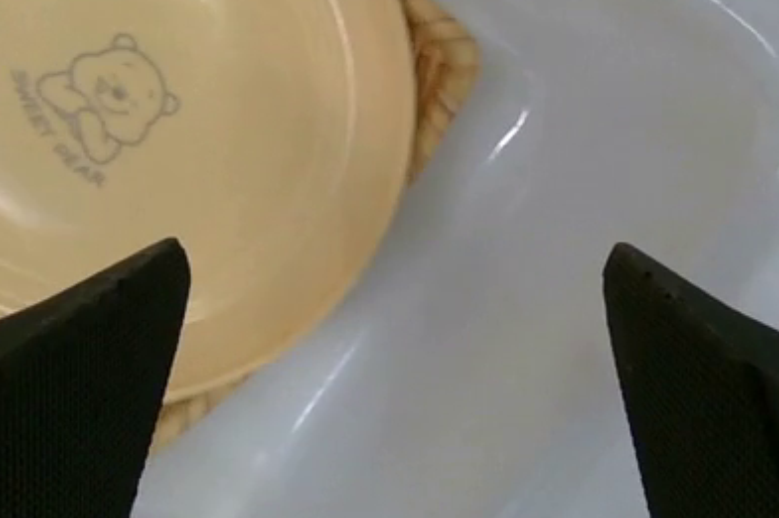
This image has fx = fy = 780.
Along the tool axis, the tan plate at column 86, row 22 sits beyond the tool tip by 0.100 metres.
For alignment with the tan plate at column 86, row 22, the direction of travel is left.
